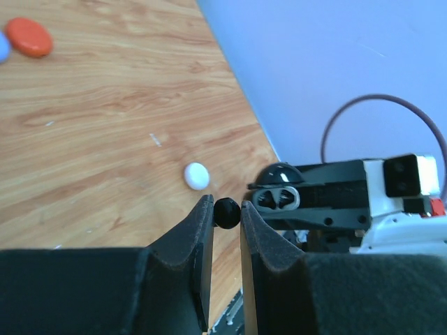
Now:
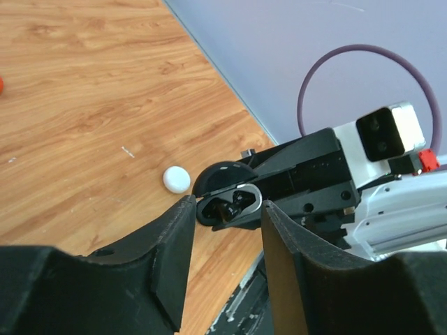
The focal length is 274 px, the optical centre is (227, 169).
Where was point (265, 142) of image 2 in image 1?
[272, 157]
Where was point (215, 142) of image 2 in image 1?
[230, 147]
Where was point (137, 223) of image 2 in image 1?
[157, 212]
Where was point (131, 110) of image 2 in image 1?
[162, 100]
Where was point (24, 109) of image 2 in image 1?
[66, 75]
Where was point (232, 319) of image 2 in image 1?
[231, 323]
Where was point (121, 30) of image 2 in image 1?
[160, 21]
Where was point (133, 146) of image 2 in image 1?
[160, 135]
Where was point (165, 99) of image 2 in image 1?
[192, 97]
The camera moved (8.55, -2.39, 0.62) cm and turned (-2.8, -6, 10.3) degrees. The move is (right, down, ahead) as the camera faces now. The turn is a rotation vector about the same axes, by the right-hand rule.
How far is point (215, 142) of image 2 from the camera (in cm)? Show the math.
In image 1: (230, 147)
Lens distortion: small
Without the rotation = (230, 147) rotated by (2.8, 6, -10.3) degrees = (254, 131)
Shift in x = 254 - 215 = 39 px
Pixels from centre = 254 - 227 = 27 px
Depth = (focal length · move right - pixels from centre · move ahead) / shift = (274 · 8.55 - 27 · 0.62) / 39 = (2342.7 - 16.74) / 39 = 2325.96 / 39 = 59.6 cm
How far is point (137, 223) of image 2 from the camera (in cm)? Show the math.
In image 1: (157, 212)
Lens distortion: small
Without the rotation = (157, 212) rotated by (2.8, 6, -10.3) degrees = (194, 207)
Shift in x = 194 - 137 = 57 px
Pixels from centre = 194 - 227 = -33 px
Depth = (focal length · move right - pixels from centre · move ahead) / shift = (274 · 8.55 - (-33) · 0.62) / 57 = (2342.7 - (-20.46)) / 57 = 2363.16 / 57 = 41.5 cm
